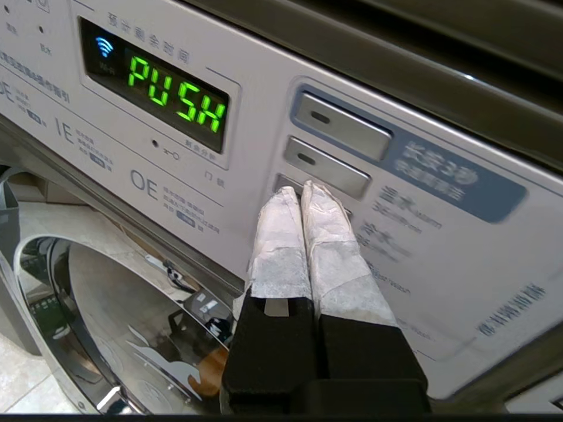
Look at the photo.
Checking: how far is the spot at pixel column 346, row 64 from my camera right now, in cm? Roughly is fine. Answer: 10
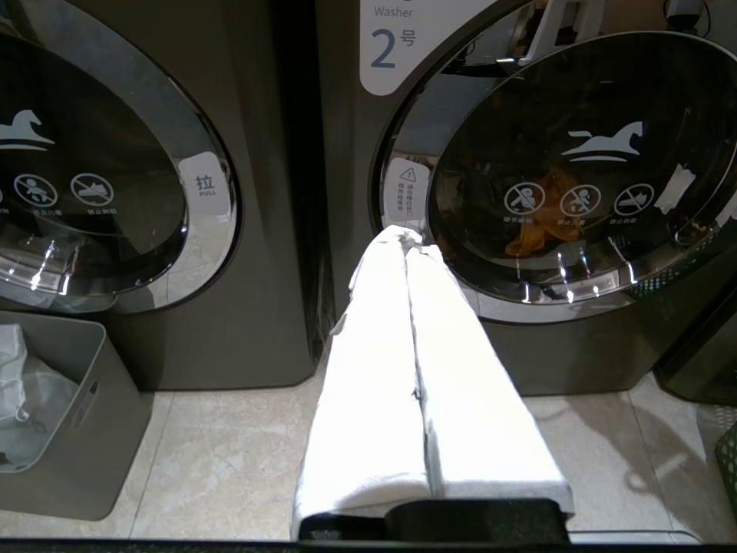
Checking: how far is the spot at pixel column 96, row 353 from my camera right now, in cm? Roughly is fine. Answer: 82
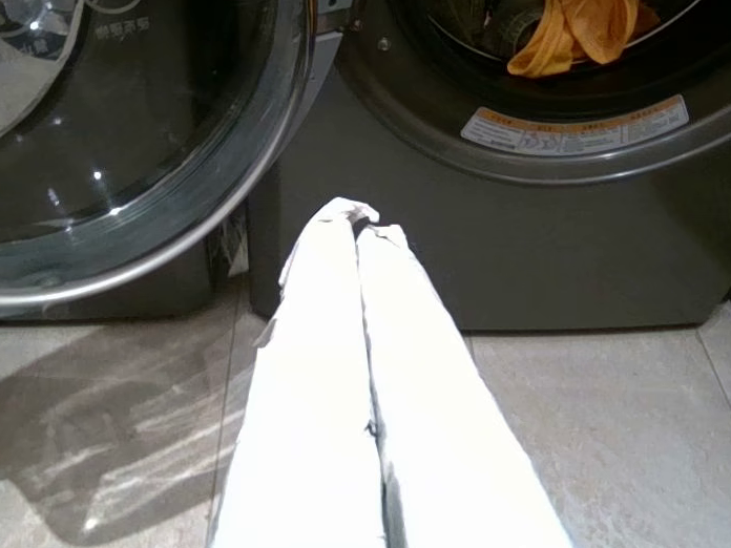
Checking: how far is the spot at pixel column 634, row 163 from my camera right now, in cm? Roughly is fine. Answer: 80
